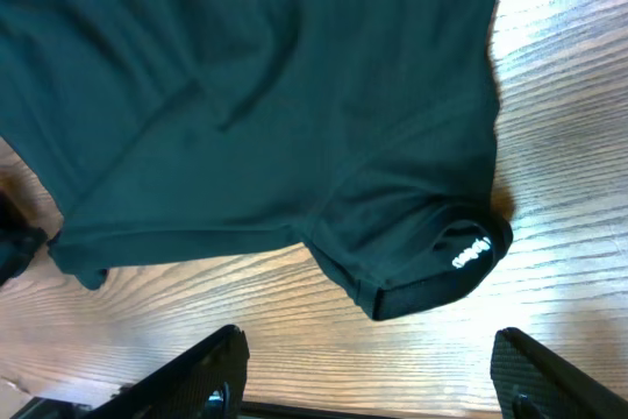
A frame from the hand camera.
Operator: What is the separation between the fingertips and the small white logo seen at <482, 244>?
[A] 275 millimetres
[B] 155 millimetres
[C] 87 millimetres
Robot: B
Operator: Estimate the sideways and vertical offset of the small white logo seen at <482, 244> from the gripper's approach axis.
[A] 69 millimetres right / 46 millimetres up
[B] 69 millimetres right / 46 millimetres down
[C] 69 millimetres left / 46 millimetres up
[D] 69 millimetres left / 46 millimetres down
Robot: B
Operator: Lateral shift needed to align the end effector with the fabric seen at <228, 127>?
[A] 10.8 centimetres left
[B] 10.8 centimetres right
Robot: A
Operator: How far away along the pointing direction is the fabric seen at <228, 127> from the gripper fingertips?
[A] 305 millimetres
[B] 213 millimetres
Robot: B
